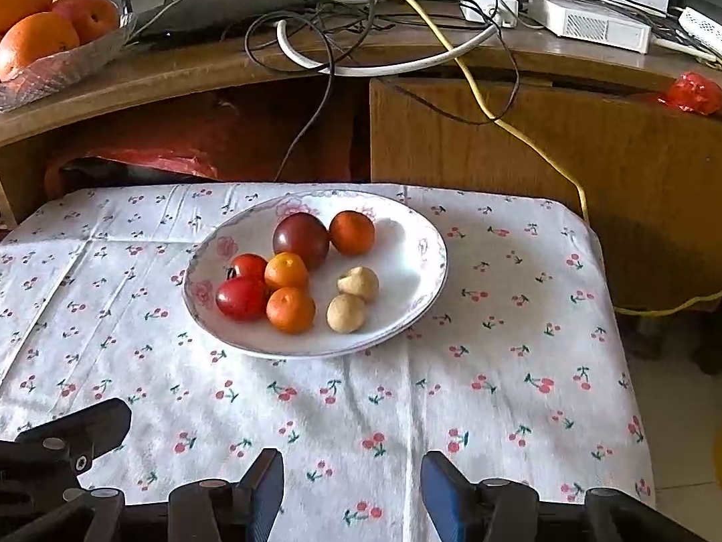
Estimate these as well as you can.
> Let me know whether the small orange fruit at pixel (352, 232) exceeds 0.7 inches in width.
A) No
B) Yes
B) Yes
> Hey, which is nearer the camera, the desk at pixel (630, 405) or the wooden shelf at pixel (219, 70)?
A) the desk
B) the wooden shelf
A) the desk
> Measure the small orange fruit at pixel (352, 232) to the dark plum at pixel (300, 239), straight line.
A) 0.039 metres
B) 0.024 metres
A) 0.039 metres
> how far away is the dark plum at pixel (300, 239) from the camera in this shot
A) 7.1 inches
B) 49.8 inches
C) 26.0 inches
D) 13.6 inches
D) 13.6 inches
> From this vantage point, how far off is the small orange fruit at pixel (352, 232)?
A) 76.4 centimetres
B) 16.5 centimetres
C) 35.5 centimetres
C) 35.5 centimetres
